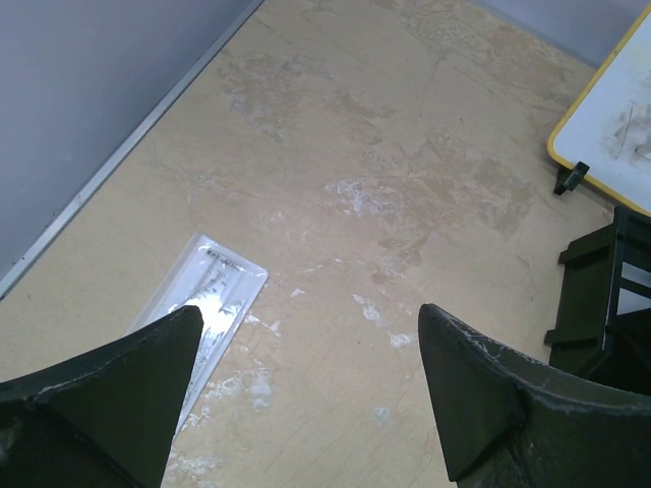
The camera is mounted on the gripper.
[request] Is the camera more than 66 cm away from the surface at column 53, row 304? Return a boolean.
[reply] false
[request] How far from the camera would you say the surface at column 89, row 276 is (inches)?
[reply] 13.9 in from the camera.
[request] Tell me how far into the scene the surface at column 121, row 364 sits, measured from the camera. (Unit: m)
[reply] 0.090 m.
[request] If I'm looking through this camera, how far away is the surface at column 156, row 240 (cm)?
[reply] Looks like 37.1 cm.
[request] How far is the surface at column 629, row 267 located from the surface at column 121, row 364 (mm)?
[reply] The distance is about 498 mm.
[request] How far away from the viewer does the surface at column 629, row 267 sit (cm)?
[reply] About 42.3 cm from the camera.
